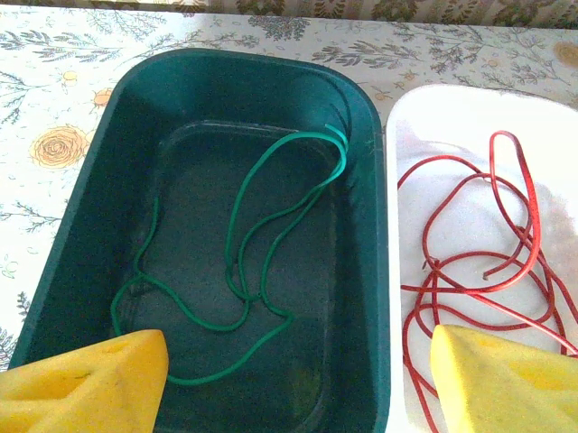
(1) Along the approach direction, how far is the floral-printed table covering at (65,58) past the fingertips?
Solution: That'd be 25.7 centimeters.
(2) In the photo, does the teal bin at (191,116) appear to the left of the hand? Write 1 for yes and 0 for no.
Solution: 1
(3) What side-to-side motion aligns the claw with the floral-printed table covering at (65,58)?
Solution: Probably 19.6 centimeters to the left.
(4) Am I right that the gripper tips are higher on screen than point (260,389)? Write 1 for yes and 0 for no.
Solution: 1.
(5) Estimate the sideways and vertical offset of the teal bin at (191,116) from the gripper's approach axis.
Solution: It's 7.8 centimeters to the left and 2.4 centimeters up.
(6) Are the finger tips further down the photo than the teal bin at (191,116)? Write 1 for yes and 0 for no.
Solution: 1.
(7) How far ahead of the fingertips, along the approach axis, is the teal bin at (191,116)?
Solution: Something like 20.2 centimeters.
